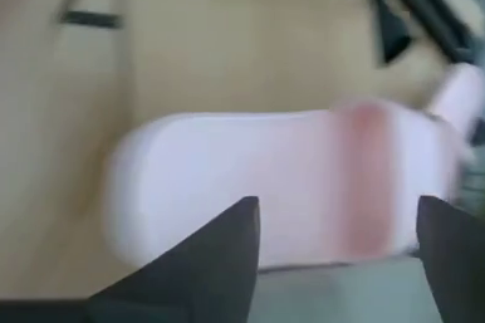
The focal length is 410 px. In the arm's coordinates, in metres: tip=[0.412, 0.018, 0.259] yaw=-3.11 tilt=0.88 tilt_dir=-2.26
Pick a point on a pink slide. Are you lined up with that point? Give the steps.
Pink slide: pixel (338, 166)
Spot straight below the gripper: (102, 233)
Gap right in the picture ~ 0.076 m
Gap up in the picture ~ 0.035 m
Picture right, in the arm's axes = (cos(yaw), sin(yaw)) = (cos(-3.11), sin(-3.11)) = (-1.000, -0.032)
Picture up, in the arm's axes = (-sin(yaw), cos(yaw)) = (0.032, -1.000)
Move = gap right * picture right + gap up * picture up = 0.076 * (-1.000, -0.032) + 0.035 * (0.032, -1.000) = (-0.075, -0.037) m
New position = tip + move = (0.412, 0.018) + (-0.075, -0.037) = (0.337, -0.019) m
Length of the move = sqrt((-0.075)**2 + (-0.037)**2) = 0.084 m
Lined up (within 0.02 m)? 0.084 >= 0.02, so no
